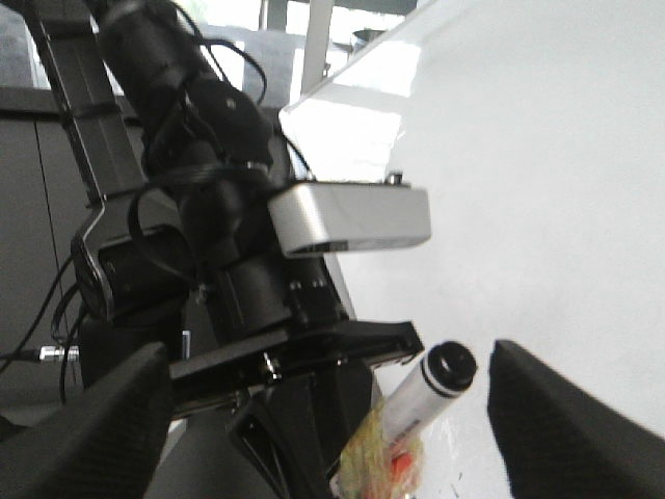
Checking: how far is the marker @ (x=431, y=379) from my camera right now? That's 15 centimeters.
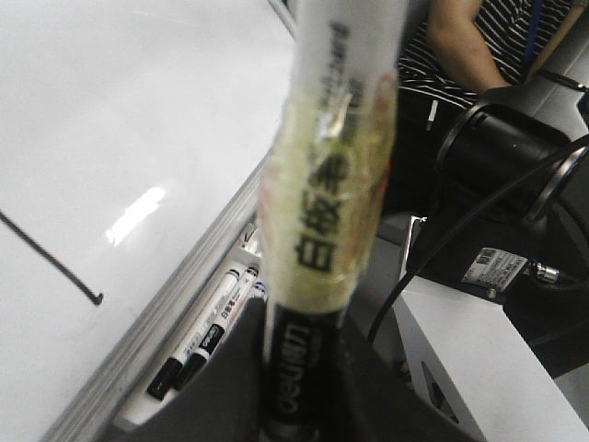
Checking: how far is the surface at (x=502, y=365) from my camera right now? That's 41 centimeters.
